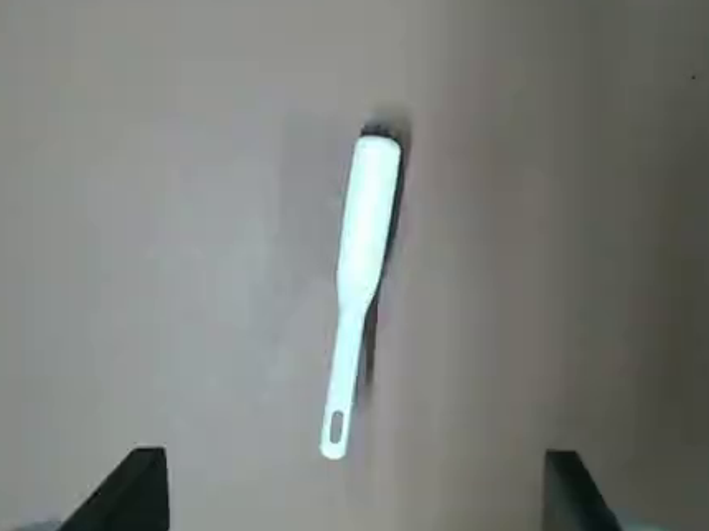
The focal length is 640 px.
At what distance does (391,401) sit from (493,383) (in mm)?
101

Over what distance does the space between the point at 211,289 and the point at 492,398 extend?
29.0 cm

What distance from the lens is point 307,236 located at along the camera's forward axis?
601 mm

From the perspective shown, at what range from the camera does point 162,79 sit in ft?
1.898

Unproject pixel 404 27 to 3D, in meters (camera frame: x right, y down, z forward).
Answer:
(0.045, -0.211, 0.560)

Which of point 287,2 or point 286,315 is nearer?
point 287,2

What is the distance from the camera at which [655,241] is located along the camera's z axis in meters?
0.586

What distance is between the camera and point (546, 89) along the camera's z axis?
0.564 metres

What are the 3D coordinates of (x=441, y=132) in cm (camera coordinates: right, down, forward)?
(7.9, -12.1, 57.6)

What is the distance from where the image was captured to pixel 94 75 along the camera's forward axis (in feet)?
1.906

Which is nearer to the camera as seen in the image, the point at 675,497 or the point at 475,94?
the point at 475,94

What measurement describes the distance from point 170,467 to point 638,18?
2.018 ft

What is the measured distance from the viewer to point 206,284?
2.015 feet

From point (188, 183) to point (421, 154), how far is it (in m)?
0.215

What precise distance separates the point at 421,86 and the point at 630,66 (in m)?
0.190

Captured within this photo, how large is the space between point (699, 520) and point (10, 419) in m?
0.703

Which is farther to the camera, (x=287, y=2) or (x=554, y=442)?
(x=554, y=442)

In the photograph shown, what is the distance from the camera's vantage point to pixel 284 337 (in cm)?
62.1

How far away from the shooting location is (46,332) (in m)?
0.631

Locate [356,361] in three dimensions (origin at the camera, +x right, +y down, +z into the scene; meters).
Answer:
(0.003, 0.085, 0.565)

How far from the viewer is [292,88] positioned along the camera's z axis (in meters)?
0.575
